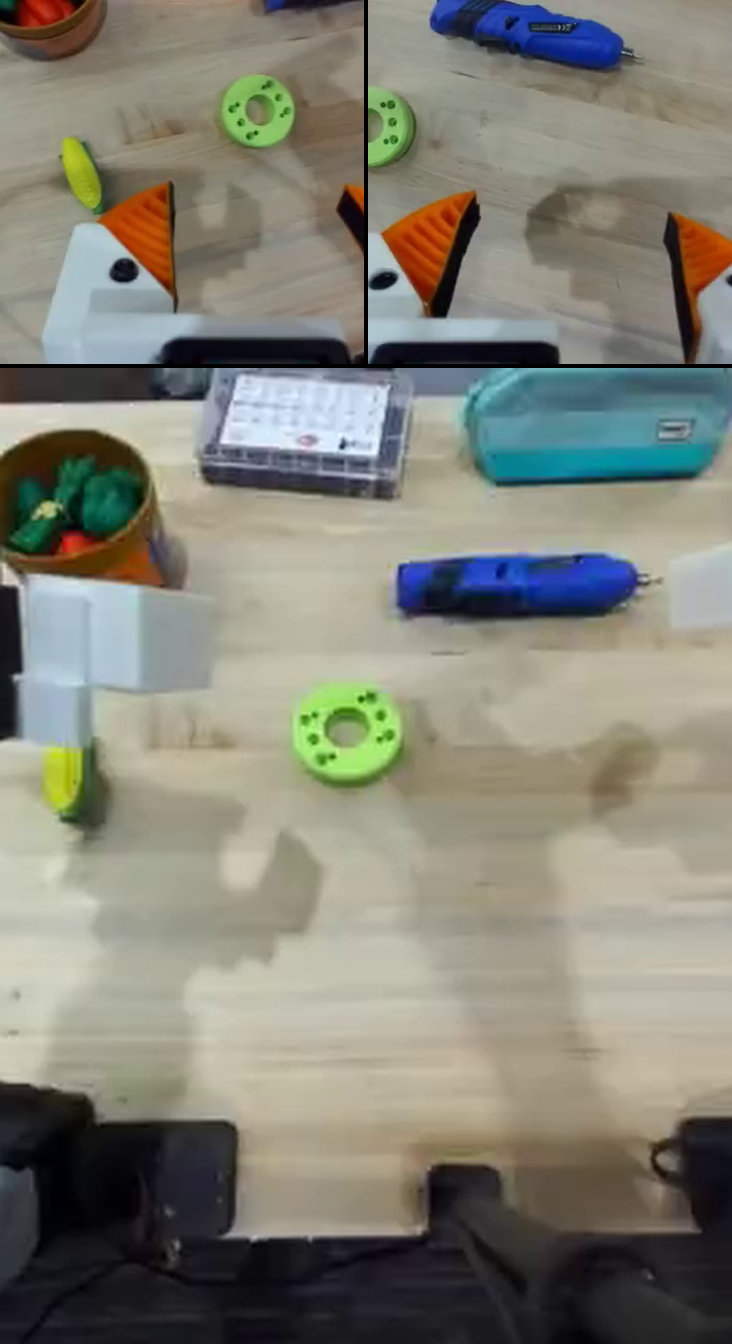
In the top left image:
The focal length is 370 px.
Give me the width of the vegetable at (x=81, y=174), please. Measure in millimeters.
35 mm
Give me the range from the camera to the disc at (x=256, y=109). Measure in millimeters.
459 mm
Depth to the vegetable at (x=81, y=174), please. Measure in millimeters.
400 mm
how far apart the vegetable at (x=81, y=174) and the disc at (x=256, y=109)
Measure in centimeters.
22.8 cm
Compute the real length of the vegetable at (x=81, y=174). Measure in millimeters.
88 mm
